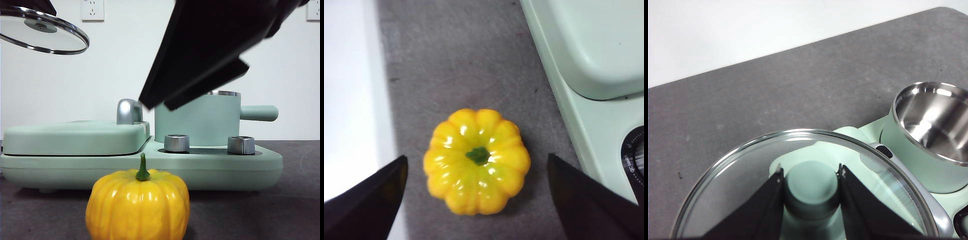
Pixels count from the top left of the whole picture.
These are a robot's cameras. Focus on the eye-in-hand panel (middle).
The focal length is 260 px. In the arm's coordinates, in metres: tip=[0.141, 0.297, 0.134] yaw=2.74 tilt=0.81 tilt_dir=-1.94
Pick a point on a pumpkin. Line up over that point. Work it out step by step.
Pumpkin: pixel (476, 160)
Going straight down, the gripper lands at: (480, 181)
Offset right in the image ≈ -0.003 m
Offset up in the image ≈ 0.014 m
Image right, in the arm's axes = (cos(yaw), sin(yaw)) = (cos(2.74), sin(2.74)) = (-0.920, 0.391)
Image up, in the arm's axes = (-sin(yaw), cos(yaw)) = (-0.391, -0.920)
Move = offset right * image right + offset up * image up = -0.003 * (-0.920, 0.391) + 0.014 * (-0.391, -0.920) = (-0.003, -0.014) m
Target = tip + move = (0.141, 0.297) + (-0.003, -0.014) = (0.138, 0.283) m
Distance to move = sqrt((-0.003)^2 + (-0.014)^2) = 0.014 m
Lined up to begin with (within 0.02 m)? 0.014 < 0.02, so yes
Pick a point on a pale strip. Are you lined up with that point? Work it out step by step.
Pale strip: pixel (335, 108)
Going straight down, the gripper lands at: (480, 181)
Offset right in the image ≈ -0.141 m
Offset up in the image ≈ 0.075 m
Image right, in the arm's axes = (cos(yaw), sin(yaw)) = (cos(2.74), sin(2.74)) = (-0.920, 0.391)
Image up, in the arm's axes = (-sin(yaw), cos(yaw)) = (-0.391, -0.920)
Move = offset right * image right + offset up * image up = -0.141 * (-0.920, 0.391) + 0.075 * (-0.391, -0.920) = (0.100, -0.124) m
Target = tip + move = (0.141, 0.297) + (0.100, -0.124) = (0.241, 0.173) m
Distance to move = sqrt(0.100^2 + (-0.124)^2) = 0.159 m
Lined up (within 0.02 m)? 0.159 >= 0.02, so no
